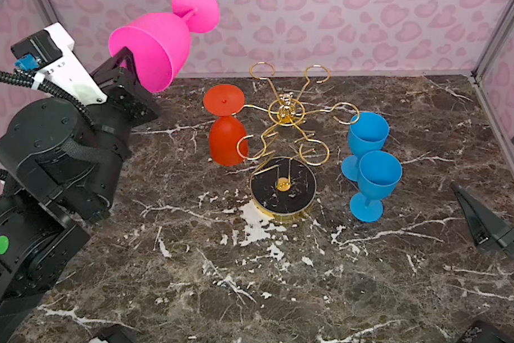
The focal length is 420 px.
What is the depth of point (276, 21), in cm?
112.7
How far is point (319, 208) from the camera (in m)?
0.960
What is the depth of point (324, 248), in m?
0.904
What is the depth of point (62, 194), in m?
0.359
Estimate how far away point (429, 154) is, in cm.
105.1
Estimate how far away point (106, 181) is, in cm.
40.5
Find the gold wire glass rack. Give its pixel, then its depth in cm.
(284, 179), 97.6 cm
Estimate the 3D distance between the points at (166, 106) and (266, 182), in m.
0.378
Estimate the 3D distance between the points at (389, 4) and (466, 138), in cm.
40.1
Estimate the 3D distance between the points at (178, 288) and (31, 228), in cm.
54.8
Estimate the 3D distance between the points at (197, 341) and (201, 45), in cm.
73.7
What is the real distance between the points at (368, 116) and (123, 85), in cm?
60.7
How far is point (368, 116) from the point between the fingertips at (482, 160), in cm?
40.5
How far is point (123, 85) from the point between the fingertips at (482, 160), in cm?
42.4
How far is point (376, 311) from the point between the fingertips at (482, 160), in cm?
46.1
